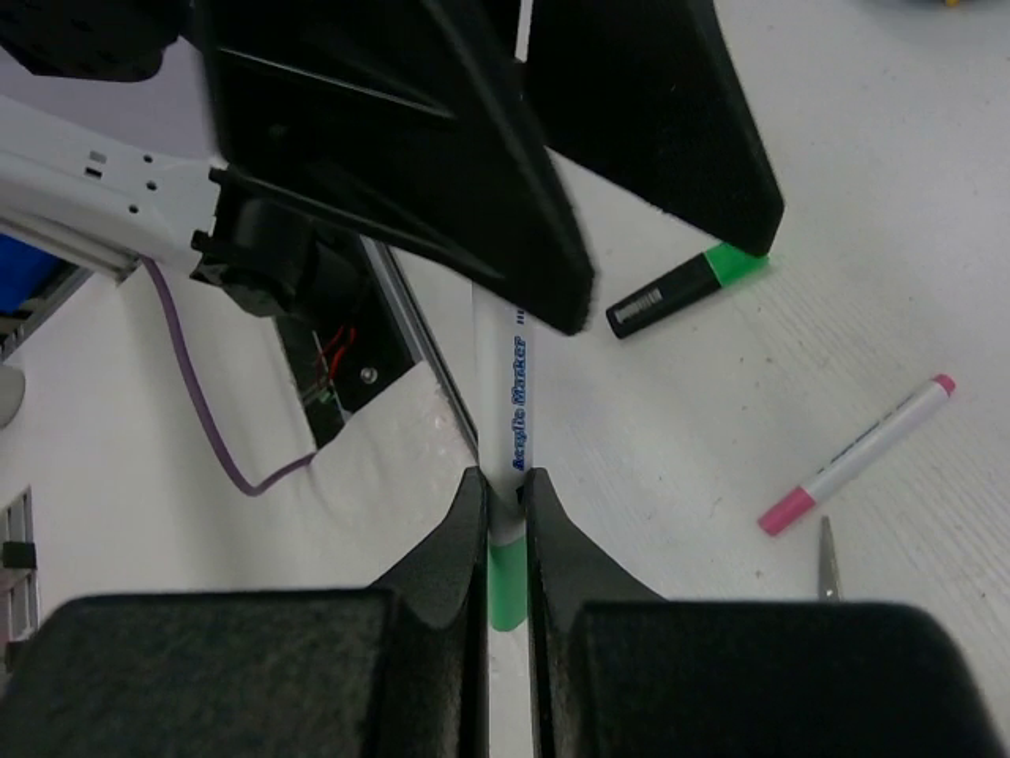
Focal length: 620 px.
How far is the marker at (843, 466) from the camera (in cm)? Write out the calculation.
True size ~ 12.3 cm
Edge pixels: (766, 530), (952, 379)
Apparent size = sqrt((952 - 766)**2 + (530 - 379)**2) = 240 px
Depth = focal length * true size / apparent size = 620 * 12.3 / 240 = 31.8 cm
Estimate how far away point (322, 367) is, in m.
0.529
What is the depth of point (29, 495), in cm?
69.3
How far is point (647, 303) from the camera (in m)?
0.399
